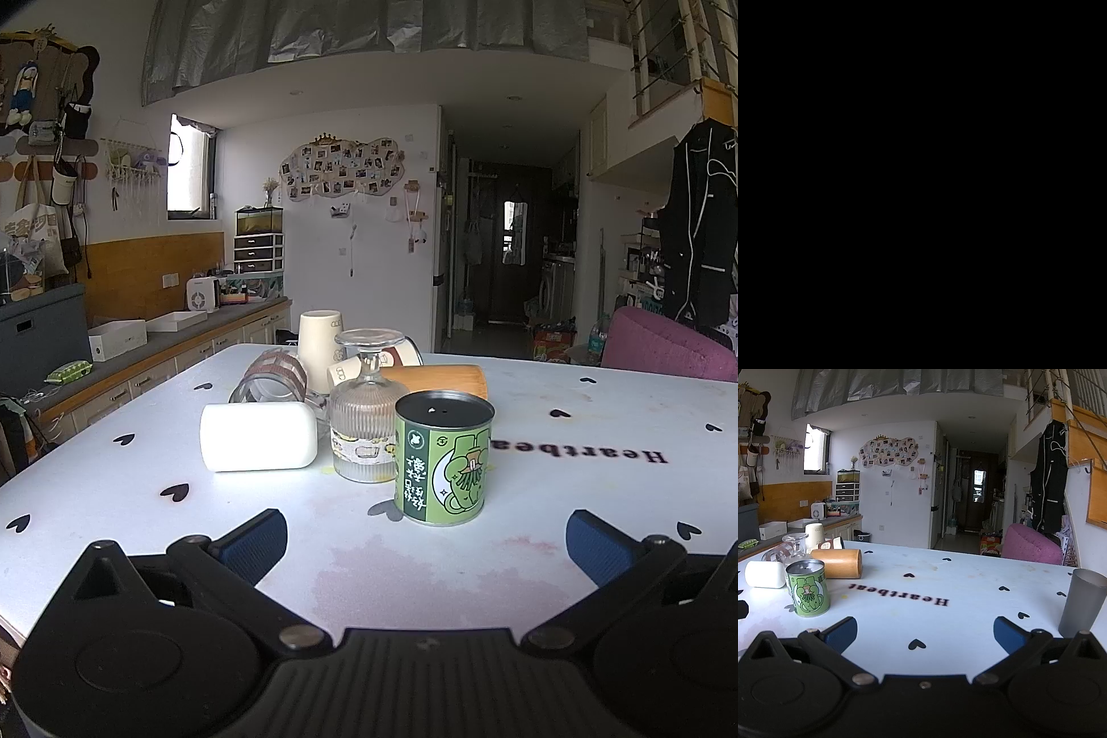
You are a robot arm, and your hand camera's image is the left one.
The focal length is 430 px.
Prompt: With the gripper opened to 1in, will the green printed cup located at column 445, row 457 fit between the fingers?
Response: no

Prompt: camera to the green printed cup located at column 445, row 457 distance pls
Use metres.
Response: 0.280m

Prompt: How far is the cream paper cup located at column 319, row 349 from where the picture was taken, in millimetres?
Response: 513mm

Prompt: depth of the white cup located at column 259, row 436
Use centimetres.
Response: 33.6cm

